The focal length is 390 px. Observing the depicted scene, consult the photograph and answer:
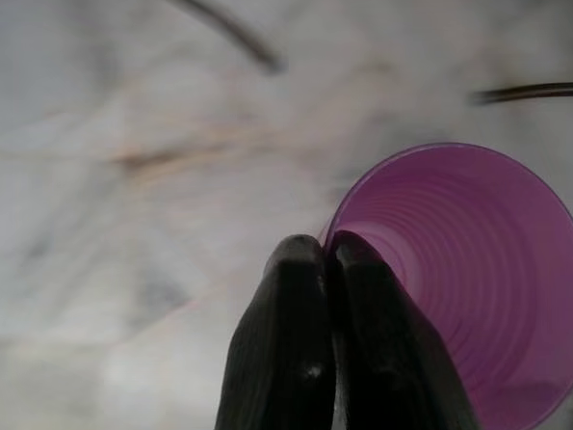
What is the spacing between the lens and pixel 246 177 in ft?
2.405

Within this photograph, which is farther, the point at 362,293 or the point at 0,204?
the point at 0,204

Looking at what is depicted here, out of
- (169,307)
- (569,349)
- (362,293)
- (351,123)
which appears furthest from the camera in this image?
(351,123)

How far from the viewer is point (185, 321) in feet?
2.140

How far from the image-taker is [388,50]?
78.6 cm

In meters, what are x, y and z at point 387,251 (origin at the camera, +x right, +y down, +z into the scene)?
(0.042, 0.015, 0.160)

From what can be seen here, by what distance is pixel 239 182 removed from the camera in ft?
2.398

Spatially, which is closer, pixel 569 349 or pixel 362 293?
pixel 362 293

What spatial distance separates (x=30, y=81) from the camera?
77.2 centimetres

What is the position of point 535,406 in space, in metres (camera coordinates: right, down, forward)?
(0.064, 0.049, 0.097)

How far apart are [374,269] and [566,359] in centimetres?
7.3

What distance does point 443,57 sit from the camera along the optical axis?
31.08 inches

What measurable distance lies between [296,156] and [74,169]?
1.388ft

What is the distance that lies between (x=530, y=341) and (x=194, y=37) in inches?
31.63

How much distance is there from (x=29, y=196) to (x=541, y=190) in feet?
2.793

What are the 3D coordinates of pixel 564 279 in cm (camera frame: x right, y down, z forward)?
(7.8, 1.8, 10.8)

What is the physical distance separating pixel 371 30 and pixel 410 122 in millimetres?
207

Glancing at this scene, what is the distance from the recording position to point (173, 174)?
732 millimetres

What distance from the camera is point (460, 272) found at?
14.2 centimetres

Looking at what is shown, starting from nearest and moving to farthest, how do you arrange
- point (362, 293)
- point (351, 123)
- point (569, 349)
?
point (362, 293) < point (569, 349) < point (351, 123)

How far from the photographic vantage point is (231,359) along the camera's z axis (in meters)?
0.064

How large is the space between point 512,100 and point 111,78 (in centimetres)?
79.8

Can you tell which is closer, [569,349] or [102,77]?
[569,349]
